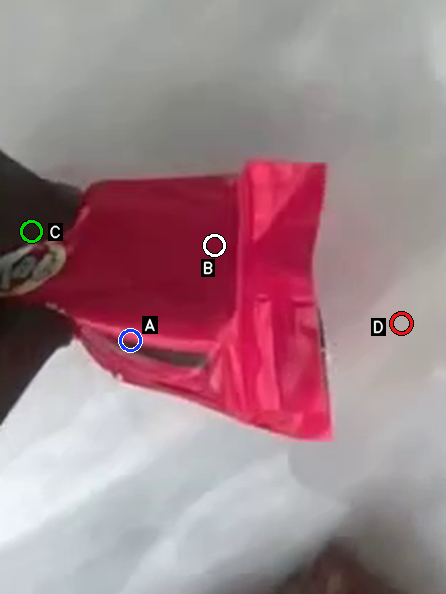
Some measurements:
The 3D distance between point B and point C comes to 25mm.
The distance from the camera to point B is 94mm.
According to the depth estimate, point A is 96mm from the camera.
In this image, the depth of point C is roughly 85mm.
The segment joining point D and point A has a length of 42mm.
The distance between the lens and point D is 105mm.
